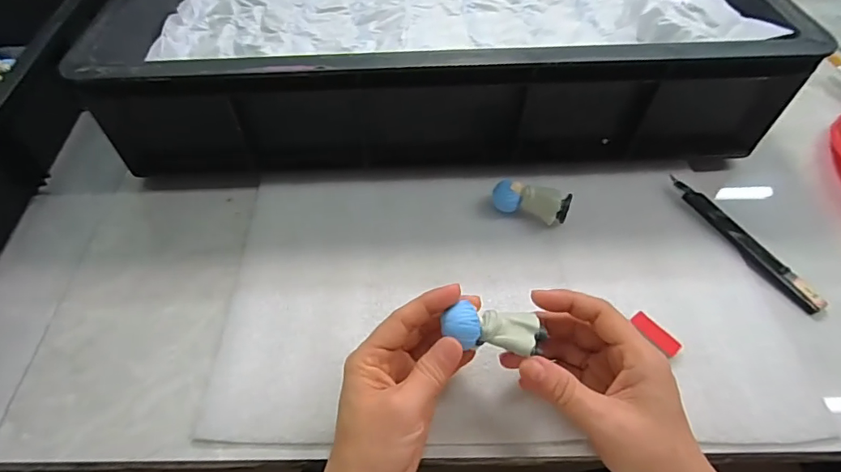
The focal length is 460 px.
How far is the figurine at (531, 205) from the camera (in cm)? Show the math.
Endpoints: (492, 190), (568, 211)
True span ≈ 6.7 cm
Apparent span = √((568 − 492)² + (211 − 190)²) = 79 px
Distance from the camera = focal length × true span ÷ apparent span = 460 × 6.7 ÷ 79 = 39.0 cm
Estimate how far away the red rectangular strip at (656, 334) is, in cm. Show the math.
Endpoints: (634, 314), (678, 354)
True span ≈ 4.2 cm
Apparent span = √((678 − 634)² + (354 − 314)²) = 59 px
Distance from the camera = focal length × true span ÷ apparent span = 460 × 4.2 ÷ 59 = 32.7 cm
